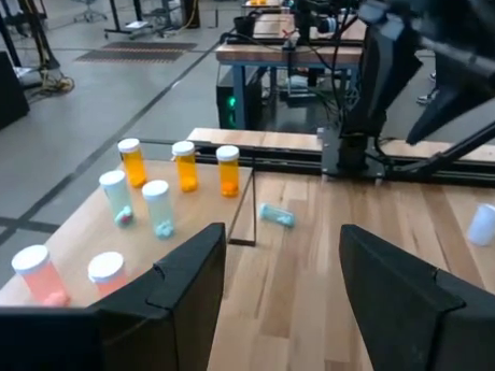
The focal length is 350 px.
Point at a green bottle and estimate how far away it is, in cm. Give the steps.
Location: (277, 214)
Opposite edges: (260, 209), (293, 220)
Span in the image = √((293 − 260)² + (220 − 209)²) = 35 px
Physical span ≈ 6.4 cm
Depth = focal length × physical span / span in the image = 350 × 6.4 / 35 = 64.0 cm
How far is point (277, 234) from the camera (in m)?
0.589
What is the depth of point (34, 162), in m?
2.495
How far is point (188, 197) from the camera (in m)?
0.439
